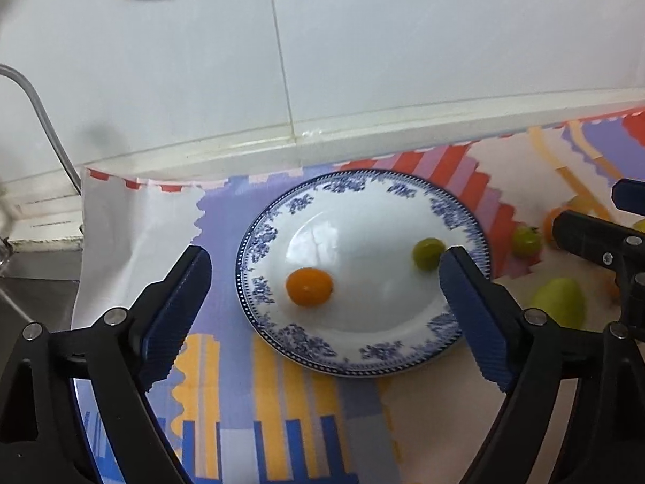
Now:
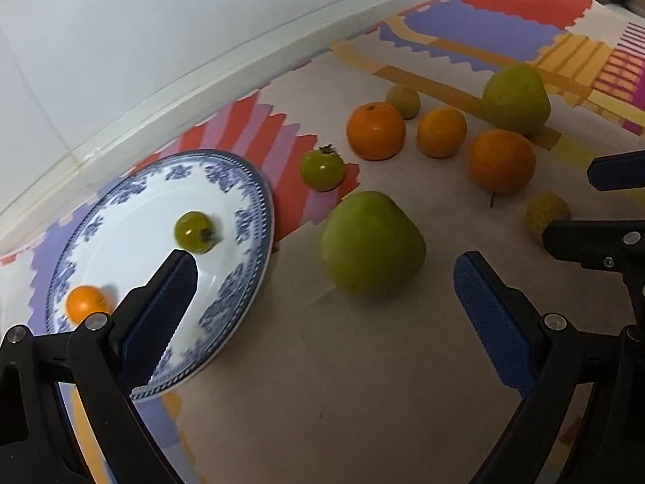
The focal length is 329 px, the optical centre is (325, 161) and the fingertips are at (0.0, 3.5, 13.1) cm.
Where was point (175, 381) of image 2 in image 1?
[399, 368]
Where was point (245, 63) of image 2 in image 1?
[469, 116]
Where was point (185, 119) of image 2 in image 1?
[407, 141]
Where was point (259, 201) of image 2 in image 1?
[483, 250]
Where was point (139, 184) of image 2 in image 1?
[358, 183]
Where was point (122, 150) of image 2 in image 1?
[344, 143]
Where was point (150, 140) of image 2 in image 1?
[370, 146]
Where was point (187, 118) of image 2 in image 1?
[409, 141]
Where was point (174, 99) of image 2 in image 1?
[404, 120]
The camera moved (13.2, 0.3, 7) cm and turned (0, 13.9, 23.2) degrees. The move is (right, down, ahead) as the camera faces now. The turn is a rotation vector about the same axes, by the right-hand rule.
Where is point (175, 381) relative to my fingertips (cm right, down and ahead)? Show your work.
Match in image 1: (399, 368)
Lens distortion: too large to triangulate
Depth ≈ 12.6 cm
Right of the camera ≈ -7.6 cm
Down from the camera ≈ 11.1 cm
Offset = (right, down, depth) - fingertips = (-7.6, 11.1, 12.6) - (0.0, 3.5, 13.1) = (-7.6, 7.6, -0.5) cm
Between the fingers? no
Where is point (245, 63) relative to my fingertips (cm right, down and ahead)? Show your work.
Match in image 1: (469, 116)
Lens distortion: too large to triangulate
Depth ≈ 33.2 cm
Right of the camera ≈ -8.4 cm
Down from the camera ≈ -10.4 cm
Offset = (right, down, depth) - fingertips = (-8.4, -10.4, 33.2) - (0.0, 3.5, 13.1) = (-8.4, -13.9, 20.1) cm
Between the fingers? no
